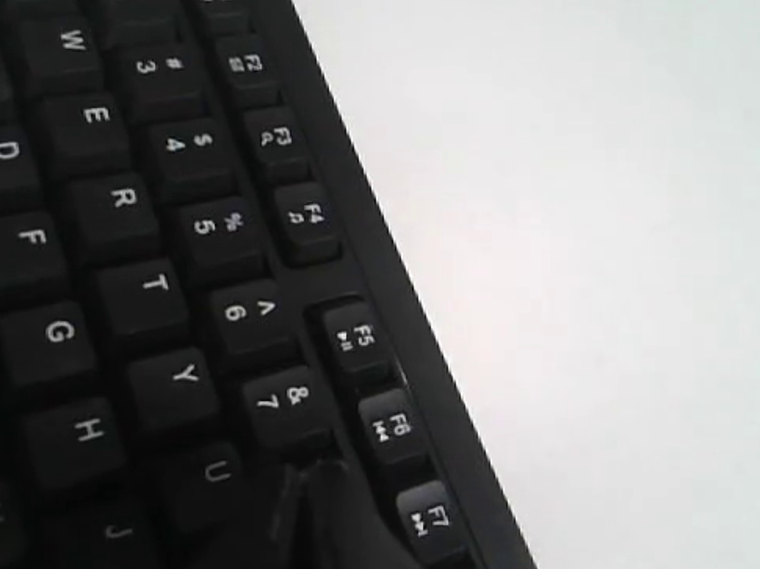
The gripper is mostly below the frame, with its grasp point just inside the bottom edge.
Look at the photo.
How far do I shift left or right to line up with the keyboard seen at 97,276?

Left 3.7 centimeters.

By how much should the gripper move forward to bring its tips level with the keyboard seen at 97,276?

3.9 centimeters.

